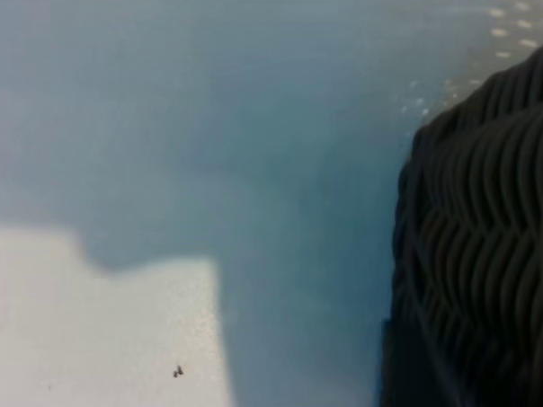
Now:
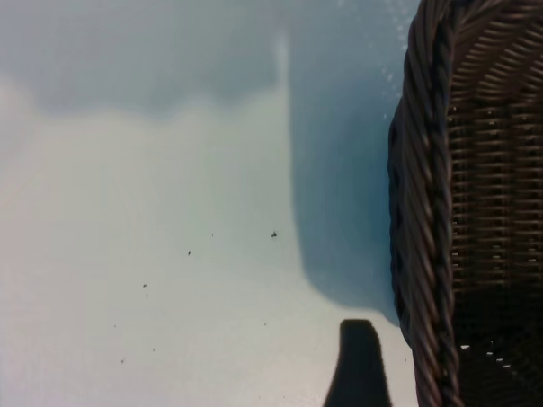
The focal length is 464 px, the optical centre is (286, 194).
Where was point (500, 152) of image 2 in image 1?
out of view
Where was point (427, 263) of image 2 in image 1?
out of view
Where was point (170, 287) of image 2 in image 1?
out of view
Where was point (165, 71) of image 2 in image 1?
out of view
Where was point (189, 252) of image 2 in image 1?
out of view
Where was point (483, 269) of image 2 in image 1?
out of view
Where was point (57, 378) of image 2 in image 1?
out of view
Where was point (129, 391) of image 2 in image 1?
out of view
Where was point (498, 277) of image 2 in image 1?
out of view
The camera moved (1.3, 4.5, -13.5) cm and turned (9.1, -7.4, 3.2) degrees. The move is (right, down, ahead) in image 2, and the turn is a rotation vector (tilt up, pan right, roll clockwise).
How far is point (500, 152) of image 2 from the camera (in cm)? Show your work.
In image 1: out of view, so can't triangulate
Depth by eye ≈ 25.4 cm
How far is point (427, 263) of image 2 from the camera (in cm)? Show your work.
In image 1: out of view, so can't triangulate
Depth by eye ≈ 17.8 cm
